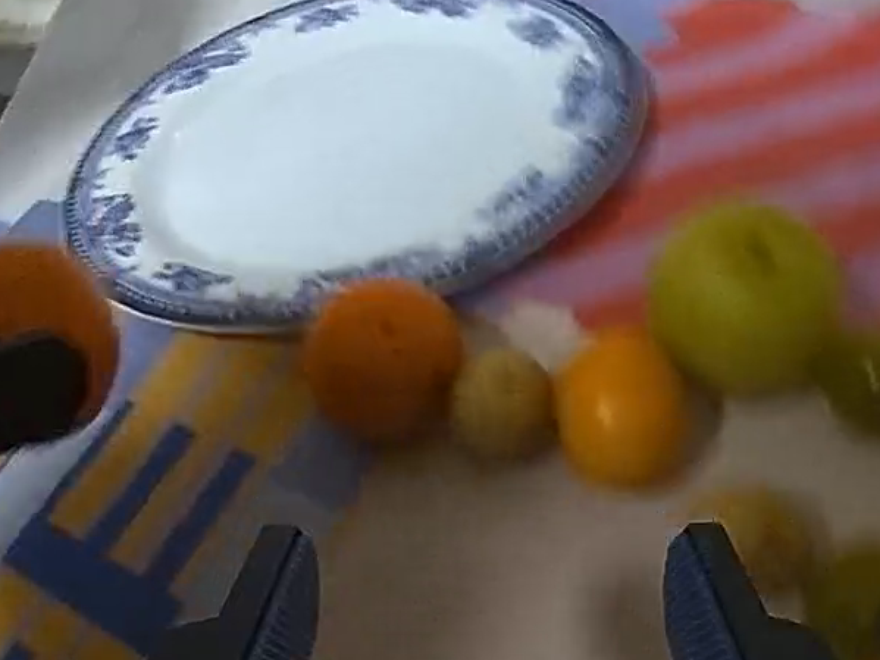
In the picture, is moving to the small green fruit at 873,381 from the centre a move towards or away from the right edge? towards
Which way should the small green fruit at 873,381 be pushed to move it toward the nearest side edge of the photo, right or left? right
